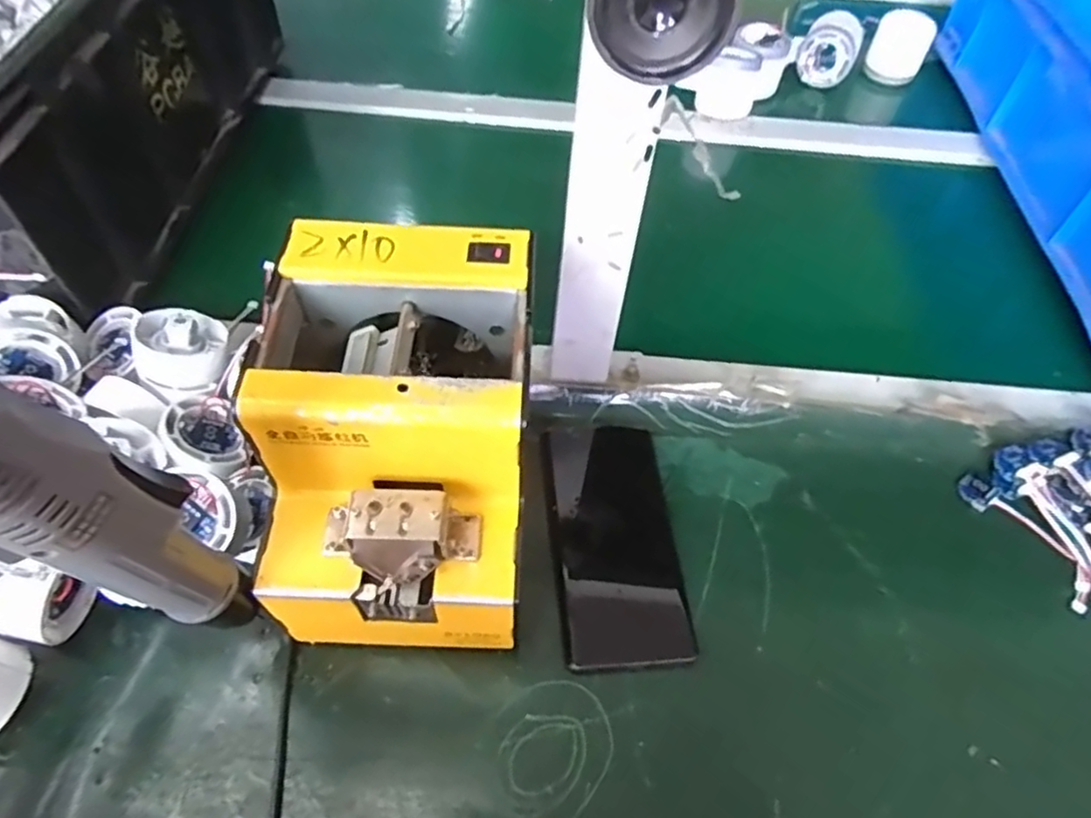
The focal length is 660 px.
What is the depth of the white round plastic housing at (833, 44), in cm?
71.6
